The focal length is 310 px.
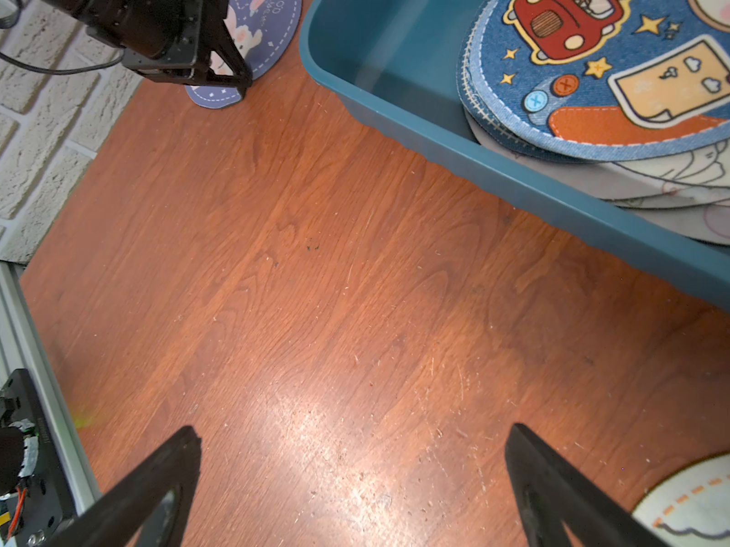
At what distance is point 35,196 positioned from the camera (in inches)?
18.00

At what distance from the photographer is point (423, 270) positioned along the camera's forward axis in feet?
0.72

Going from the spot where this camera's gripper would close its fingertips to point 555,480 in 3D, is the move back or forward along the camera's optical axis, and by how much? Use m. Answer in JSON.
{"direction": "back", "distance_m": 0.023}

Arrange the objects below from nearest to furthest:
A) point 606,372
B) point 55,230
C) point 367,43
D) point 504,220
point 606,372 → point 504,220 → point 367,43 → point 55,230

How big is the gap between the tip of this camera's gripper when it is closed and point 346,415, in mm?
133

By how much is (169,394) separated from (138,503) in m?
0.27

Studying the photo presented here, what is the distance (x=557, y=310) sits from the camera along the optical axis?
18.7cm

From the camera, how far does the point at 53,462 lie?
31.1 centimetres

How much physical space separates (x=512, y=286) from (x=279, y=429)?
0.640 ft

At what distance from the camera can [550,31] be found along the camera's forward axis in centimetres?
19.9

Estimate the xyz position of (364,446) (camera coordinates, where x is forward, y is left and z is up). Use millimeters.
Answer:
(212, 0, -110)

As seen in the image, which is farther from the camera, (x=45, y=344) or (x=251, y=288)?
(x=45, y=344)

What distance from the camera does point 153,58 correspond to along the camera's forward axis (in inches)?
10.22

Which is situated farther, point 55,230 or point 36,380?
point 55,230

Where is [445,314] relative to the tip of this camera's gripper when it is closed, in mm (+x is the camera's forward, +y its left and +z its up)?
(113, -56, 24)

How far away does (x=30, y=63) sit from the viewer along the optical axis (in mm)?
385

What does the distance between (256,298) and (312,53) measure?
0.603ft

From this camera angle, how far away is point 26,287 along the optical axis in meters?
0.42

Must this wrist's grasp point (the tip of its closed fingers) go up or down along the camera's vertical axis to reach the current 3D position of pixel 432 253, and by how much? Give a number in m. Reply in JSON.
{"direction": "up", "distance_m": 0.063}

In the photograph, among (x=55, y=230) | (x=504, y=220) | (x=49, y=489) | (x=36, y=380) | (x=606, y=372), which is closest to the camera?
(x=606, y=372)

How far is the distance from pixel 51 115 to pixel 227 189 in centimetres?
35.4

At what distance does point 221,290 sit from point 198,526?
181mm

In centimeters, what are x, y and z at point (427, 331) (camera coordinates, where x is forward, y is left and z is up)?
(21.1, -4.2, -3.7)

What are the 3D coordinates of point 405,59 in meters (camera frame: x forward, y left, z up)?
(0.255, -0.034, 0.166)

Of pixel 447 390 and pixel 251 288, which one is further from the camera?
pixel 251 288

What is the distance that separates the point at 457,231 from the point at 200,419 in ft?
0.85

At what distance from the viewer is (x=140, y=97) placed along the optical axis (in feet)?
1.34
